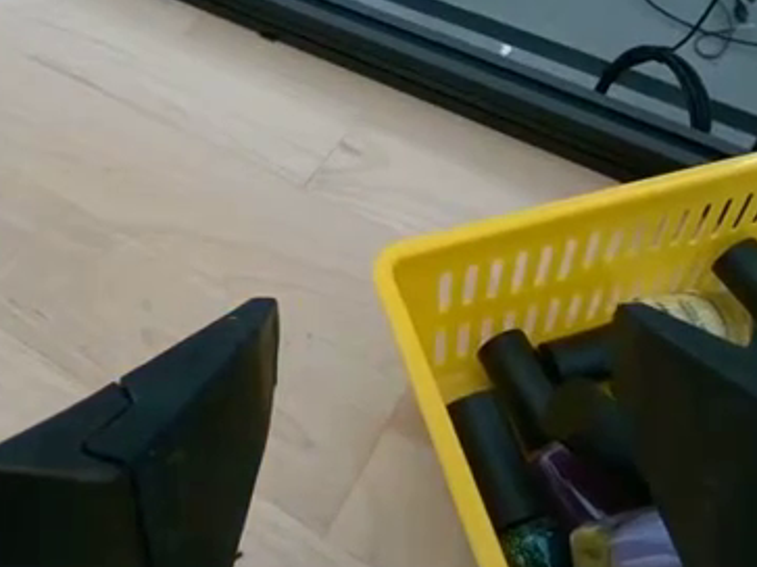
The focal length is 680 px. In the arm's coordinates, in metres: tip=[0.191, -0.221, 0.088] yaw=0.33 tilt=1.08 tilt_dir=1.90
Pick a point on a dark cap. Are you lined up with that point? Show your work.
Dark cap: at (505, 480)
Where the gripper would land if lowered straight down: (424, 415)
Gap right in the image ≈ 0.021 m
Gap up in the image ≈ -0.002 m
Image right, in the arm's axes = (cos(yaw), sin(yaw)) = (cos(0.33), sin(0.33)) = (0.946, 0.324)
Image up, in the arm's axes = (-sin(yaw), cos(yaw)) = (-0.324, 0.946)
Move = gap right × image right + gap up × image up = 0.021 × (0.946, 0.324) + (-0.002) × (-0.324, 0.946) = (0.021, 0.005) m
Target = tip + move = (0.191, -0.221) + (0.021, 0.005) = (0.212, -0.216) m
Length of the move = √(0.021² + 0.005²) = 0.022 m
Lined up (within 0.02 m)? 0.022 ≥ 0.02, so no
